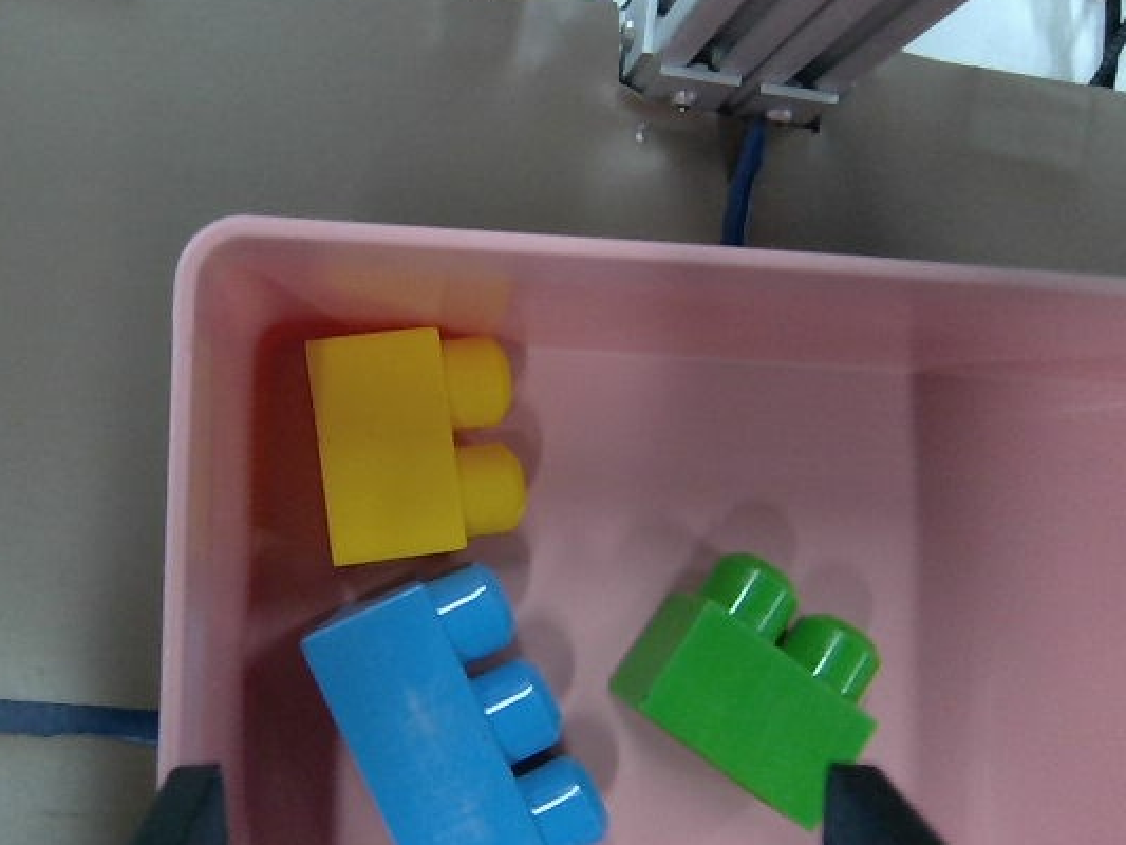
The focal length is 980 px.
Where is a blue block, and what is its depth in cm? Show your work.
Location: (434, 731)
Edge pixels: (371, 791), (554, 703)
Span in the image = √((554 − 371)² + (791 − 703)²) = 203 px
Real span ≈ 5.7 cm
Depth = focal length × real span / span in the image = 980 × 5.7 / 203 = 27.5 cm
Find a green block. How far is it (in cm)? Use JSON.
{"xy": [757, 693], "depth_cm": 28.4}
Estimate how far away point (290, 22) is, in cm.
31.2
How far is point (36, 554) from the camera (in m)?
0.298
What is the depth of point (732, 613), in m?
0.290
